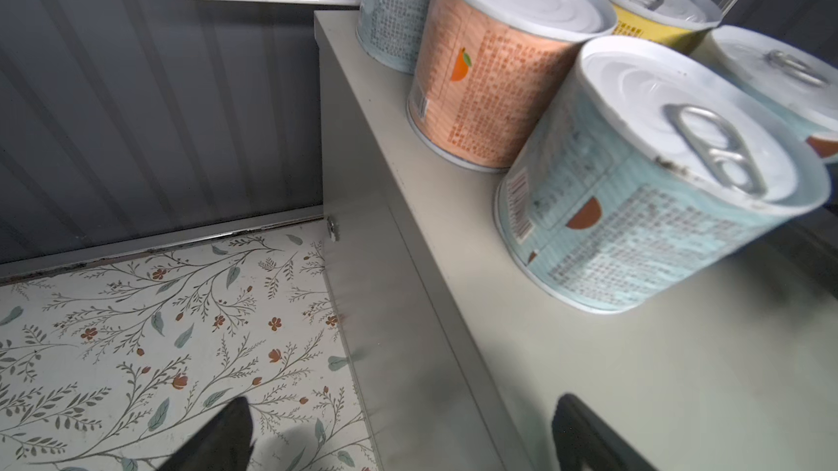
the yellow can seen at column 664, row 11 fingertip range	20.0 cm.
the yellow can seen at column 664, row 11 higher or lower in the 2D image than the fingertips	Higher.
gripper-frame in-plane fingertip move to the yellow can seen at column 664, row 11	12.5 cm right, 10.2 cm up.
